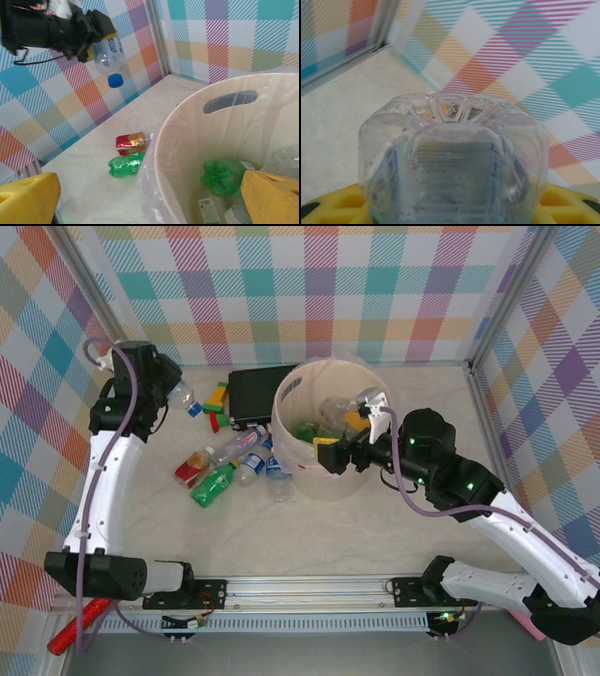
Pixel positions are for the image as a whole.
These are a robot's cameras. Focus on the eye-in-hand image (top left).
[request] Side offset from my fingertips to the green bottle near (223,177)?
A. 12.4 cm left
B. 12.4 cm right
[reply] B. 12.4 cm right
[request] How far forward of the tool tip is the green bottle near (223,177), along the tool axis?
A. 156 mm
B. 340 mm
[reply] A. 156 mm
